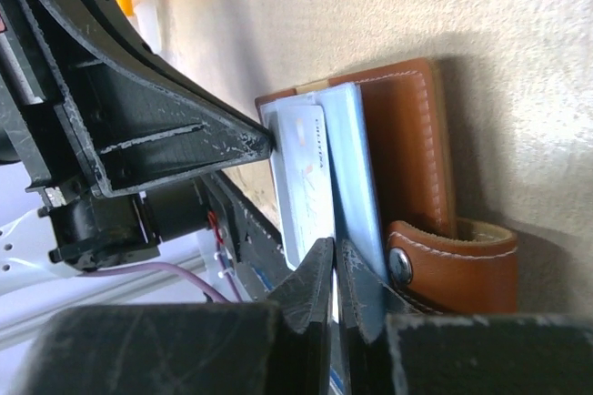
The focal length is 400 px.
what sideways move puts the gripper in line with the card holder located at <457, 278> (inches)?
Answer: About 1.1 inches right, I think.
